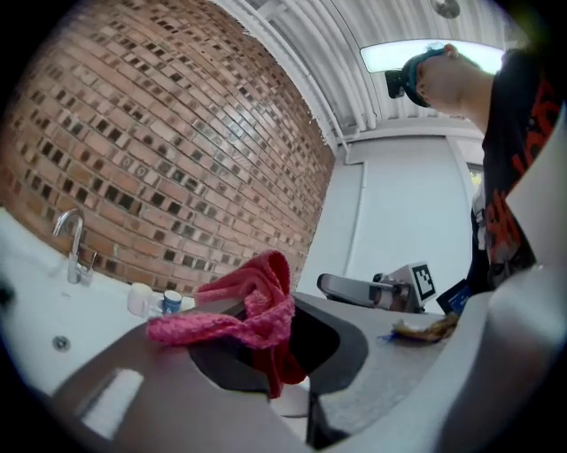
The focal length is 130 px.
In terms of distance to the camera, between point (208,218) and point (351,190) the larger belongs to point (351,190).
A straight line from point (297,283) to point (375,221) would be 84.8 cm long.
As for point (221,111) and point (363,117), the farther away is point (363,117).
Point (375,221) appears at a camera distance of 96.1 cm.
Along the camera's viewing axis, point (297,283) is 114.9 cm out.
